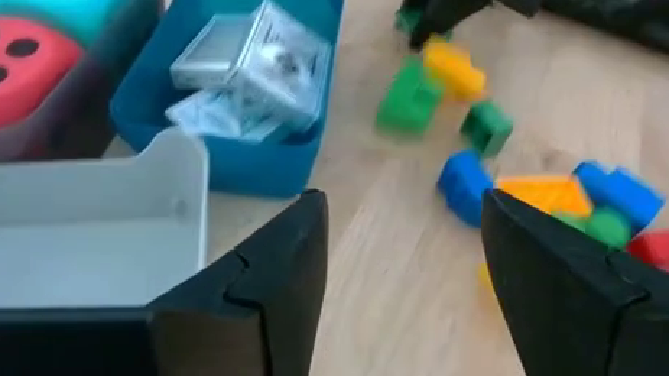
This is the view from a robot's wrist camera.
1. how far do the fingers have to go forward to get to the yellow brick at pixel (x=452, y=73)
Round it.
Approx. 29 centimeters
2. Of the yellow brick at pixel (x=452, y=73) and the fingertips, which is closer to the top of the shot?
The yellow brick at pixel (x=452, y=73)
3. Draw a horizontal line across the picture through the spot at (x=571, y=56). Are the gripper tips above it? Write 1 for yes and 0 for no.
0
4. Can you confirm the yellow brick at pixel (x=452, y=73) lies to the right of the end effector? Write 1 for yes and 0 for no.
1
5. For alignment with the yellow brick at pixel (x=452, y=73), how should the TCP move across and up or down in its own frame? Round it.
Right: 7 centimeters; down: 4 centimeters
